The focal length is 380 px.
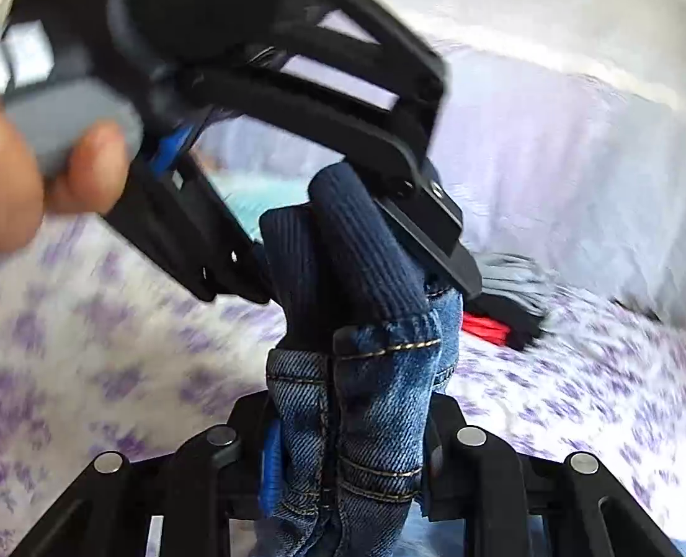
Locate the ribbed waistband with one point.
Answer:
(356,241)

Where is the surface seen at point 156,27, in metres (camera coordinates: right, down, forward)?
(-0.047, -0.062, 0.072)

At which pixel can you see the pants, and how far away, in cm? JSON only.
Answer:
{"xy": [368, 403], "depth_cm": 8.4}

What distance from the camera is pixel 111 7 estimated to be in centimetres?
6.5

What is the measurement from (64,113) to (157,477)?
0.08 metres

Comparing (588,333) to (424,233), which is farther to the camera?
(588,333)

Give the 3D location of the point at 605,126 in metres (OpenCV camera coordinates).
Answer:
(0.641, -0.368, 0.717)

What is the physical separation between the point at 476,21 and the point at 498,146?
0.36m

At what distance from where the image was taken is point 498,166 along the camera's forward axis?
0.84m

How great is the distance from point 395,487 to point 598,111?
3.282 feet

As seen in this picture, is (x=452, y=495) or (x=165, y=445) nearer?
(x=452, y=495)

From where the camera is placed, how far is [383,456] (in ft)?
0.27

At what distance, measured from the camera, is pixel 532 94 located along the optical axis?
781 mm

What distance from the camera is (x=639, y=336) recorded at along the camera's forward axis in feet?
2.15

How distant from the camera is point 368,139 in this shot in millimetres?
107

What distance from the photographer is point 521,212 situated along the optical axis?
83.4 centimetres

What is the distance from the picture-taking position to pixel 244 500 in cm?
7.1

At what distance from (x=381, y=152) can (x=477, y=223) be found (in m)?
0.85

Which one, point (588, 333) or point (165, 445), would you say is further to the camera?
point (588, 333)
